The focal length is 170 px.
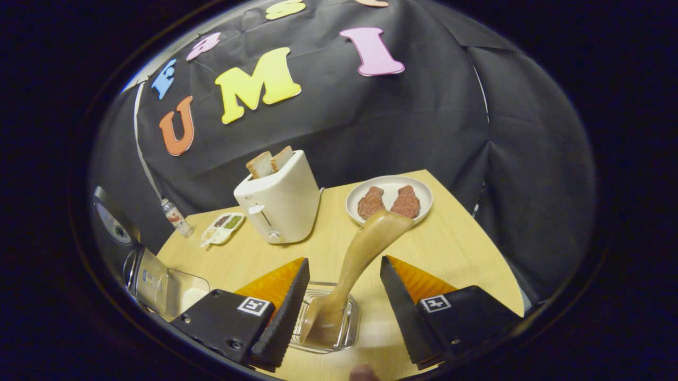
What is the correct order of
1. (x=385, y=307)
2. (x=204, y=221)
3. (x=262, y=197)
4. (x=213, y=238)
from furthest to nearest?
(x=204, y=221) → (x=213, y=238) → (x=262, y=197) → (x=385, y=307)

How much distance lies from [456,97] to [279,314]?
76.2cm

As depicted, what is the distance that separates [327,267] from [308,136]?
1.516ft

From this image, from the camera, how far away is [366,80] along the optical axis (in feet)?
1.41

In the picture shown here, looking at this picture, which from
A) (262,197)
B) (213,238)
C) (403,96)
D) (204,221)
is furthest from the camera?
(204,221)

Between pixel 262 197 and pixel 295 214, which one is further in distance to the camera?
pixel 295 214

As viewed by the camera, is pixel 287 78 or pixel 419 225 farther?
pixel 287 78

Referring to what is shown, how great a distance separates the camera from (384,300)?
18.4cm

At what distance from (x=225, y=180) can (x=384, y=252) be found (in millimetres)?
689

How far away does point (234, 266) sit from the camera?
0.30 metres

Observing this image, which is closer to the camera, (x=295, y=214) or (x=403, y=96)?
(x=295, y=214)

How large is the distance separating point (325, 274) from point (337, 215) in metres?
0.17

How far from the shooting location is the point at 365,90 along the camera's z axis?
17.71 inches

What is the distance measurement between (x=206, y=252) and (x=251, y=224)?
189 millimetres

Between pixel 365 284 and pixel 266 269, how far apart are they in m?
0.20

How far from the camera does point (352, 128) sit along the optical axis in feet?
1.71

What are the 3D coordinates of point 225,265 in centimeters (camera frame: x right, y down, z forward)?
(-27.9, 19.9, 30.2)

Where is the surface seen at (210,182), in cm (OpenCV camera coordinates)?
(-60.4, -5.5, 60.6)

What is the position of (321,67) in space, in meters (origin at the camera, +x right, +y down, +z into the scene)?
(-0.065, -0.483, 0.415)

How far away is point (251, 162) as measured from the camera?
12.90 inches

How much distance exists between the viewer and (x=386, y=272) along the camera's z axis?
0.12 metres

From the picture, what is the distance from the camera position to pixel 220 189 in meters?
0.62

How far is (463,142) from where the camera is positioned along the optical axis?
1.646 ft
